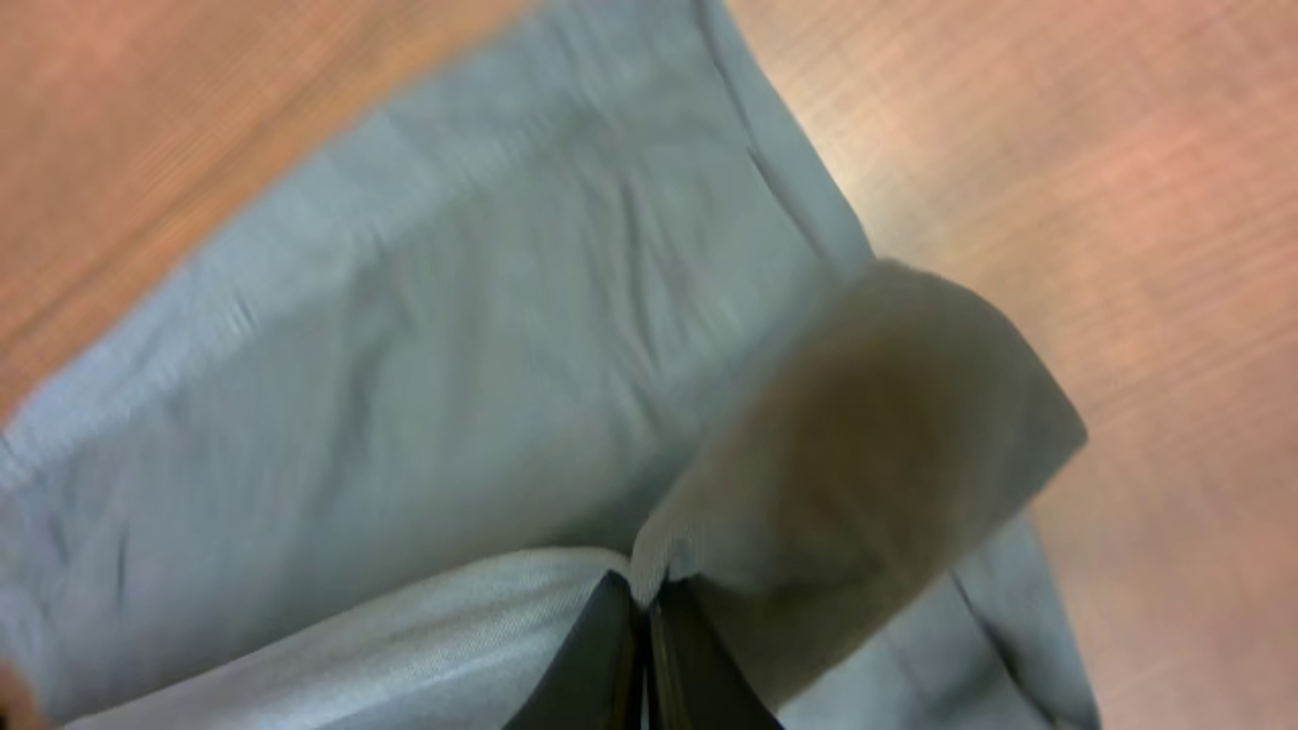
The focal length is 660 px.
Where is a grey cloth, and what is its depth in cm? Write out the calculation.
Location: (412, 392)
Opposite edges: (272, 188), (502, 551)
Apparent size = √((502 − 272)² + (551 − 188)²) = 430 px
Actual size ≈ 20.5 cm
Distance = focal length × actual size ÷ apparent size = 660 × 20.5 ÷ 430 = 31.5 cm
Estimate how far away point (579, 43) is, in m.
0.274
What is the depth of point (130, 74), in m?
0.334
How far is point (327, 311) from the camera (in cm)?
31.0
